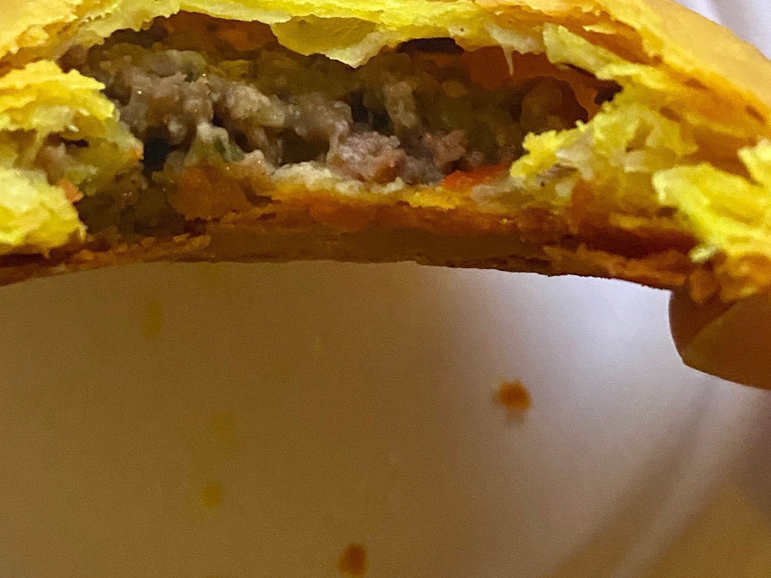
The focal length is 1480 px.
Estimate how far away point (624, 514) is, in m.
0.198
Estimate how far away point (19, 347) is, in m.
0.199
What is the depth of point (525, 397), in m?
0.203
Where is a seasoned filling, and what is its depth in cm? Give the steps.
Position in the image: (302, 116)
Endpoints: (45, 145), (600, 96)
Apparent size = √((600 − 45)² + (145 − 96)²) = 557 px
True size ≈ 6.0 cm
Distance from the camera = focal length × true size ÷ apparent size = 1480 × 6.0 ÷ 557 = 15.9 cm
